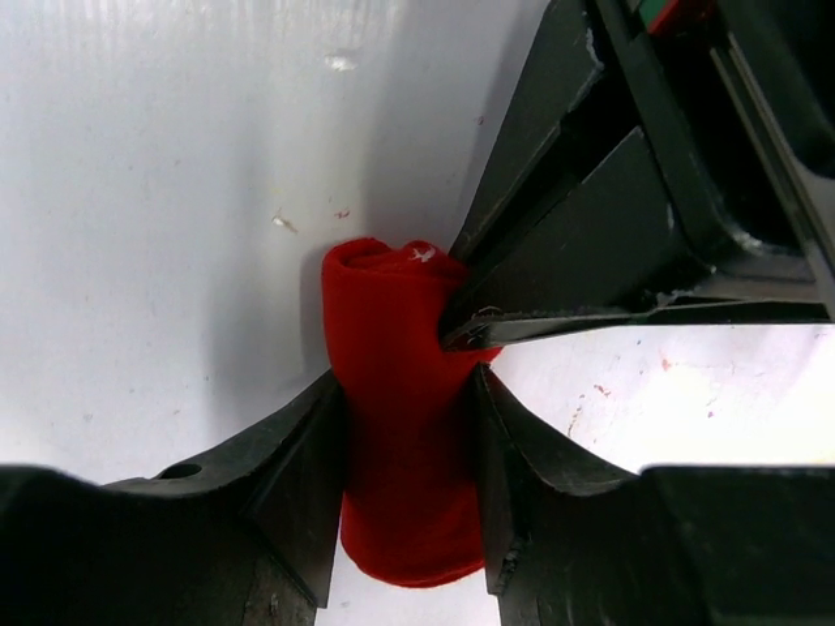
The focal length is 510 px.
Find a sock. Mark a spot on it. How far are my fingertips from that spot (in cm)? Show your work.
Where the fingertips would meet: pixel (409, 374), depth ≈ 14.9 cm
Sock: pixel (410, 509), depth ≈ 12.9 cm
Forward = object depth − fingertip depth = 12.9 − 14.9 = -2.0 cm
Right of the fingertips ≈ 0.1 cm
Down from the fingertips ≈ 3.2 cm
Straight-line distance = √(forward² + right² + down²) = √((-2.0)² + 0.1² + 3.2²) = 3.8 cm
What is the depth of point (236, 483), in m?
0.067
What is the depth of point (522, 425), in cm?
9.7
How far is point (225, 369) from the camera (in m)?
0.140
